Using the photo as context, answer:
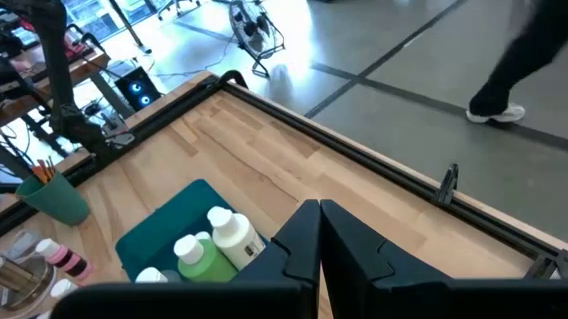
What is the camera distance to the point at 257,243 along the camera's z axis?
41.2cm

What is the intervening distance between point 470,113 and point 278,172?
146.4 centimetres

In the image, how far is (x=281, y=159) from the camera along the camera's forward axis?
2.214 ft

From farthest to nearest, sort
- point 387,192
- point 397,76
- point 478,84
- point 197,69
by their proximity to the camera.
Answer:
1. point 197,69
2. point 397,76
3. point 478,84
4. point 387,192

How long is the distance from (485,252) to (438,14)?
274.1cm

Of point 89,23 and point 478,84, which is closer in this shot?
point 478,84

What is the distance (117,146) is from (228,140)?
12.89 inches

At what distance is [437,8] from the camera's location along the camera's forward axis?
268.2 centimetres

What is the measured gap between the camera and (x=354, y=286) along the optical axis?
7.0 cm

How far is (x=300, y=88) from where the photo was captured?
8.067 feet

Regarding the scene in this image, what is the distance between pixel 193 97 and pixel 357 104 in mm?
1369

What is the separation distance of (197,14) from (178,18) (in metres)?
0.35

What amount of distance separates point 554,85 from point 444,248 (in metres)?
1.86

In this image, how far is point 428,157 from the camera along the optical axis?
162.7 centimetres

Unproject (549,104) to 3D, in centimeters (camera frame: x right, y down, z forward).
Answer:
(138.5, -28.7, 163.7)

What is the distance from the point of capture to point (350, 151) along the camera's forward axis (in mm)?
613

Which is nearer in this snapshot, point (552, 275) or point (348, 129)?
point (552, 275)

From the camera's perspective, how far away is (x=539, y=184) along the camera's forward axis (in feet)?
4.44

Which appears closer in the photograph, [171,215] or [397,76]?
[171,215]

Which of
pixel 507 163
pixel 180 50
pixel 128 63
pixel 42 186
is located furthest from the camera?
pixel 180 50

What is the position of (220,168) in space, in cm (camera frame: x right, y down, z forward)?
(-13.8, 1.9, 71.5)

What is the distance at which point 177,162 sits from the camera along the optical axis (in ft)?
2.56

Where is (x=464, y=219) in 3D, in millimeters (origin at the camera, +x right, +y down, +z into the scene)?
(258, 86, 455)
